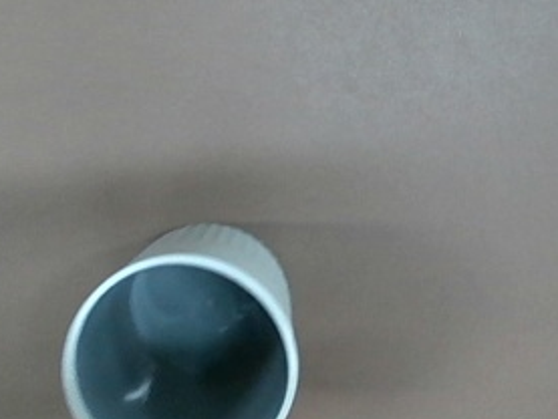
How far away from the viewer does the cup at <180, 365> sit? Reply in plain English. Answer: Looks like 14.7 in.
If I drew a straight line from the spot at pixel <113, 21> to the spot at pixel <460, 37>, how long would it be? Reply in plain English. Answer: Just about 6.2 in.
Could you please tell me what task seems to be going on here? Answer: The camera seems to be approaching a cup, possibly to pick it up.
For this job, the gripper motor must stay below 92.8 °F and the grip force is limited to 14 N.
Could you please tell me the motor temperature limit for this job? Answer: 92.8 °F
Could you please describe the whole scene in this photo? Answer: A pale cup with a ridged outer side and a darker blue-grey interior sits near the bottom of the view. It is on a plain brownish-grey surface with soft shadows, and the rest of the surface looks empty.
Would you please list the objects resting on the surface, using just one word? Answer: Cup
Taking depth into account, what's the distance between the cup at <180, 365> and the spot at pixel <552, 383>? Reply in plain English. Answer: Somewhere around 7.1 in.
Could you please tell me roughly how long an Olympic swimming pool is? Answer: 50 metres
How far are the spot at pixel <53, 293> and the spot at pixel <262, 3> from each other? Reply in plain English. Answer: About 6.6 in, straight-line.
